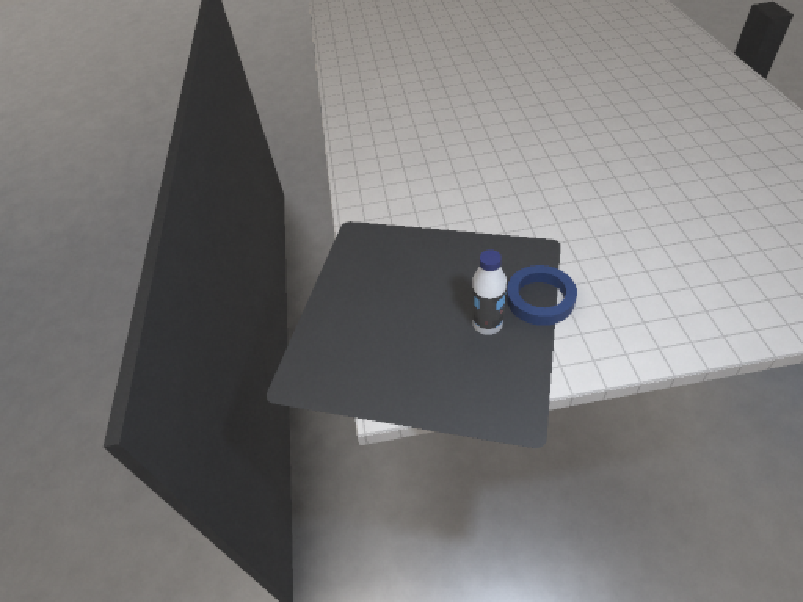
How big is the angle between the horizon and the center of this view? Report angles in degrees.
49
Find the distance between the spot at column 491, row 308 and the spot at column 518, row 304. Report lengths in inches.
2.9
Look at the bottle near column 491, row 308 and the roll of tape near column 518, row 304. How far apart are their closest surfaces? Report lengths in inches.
0.8
